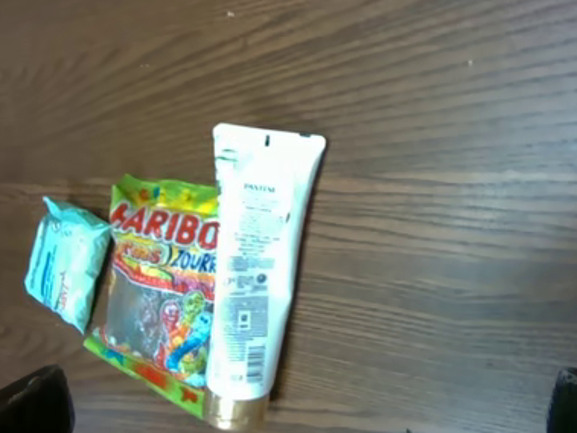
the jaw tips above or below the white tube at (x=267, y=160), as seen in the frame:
Below
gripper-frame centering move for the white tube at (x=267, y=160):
Left: 2.9 centimetres; down: 3.8 centimetres
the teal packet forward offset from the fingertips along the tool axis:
31.9 centimetres
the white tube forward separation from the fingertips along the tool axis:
25.3 centimetres
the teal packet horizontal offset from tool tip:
Left: 21.1 centimetres
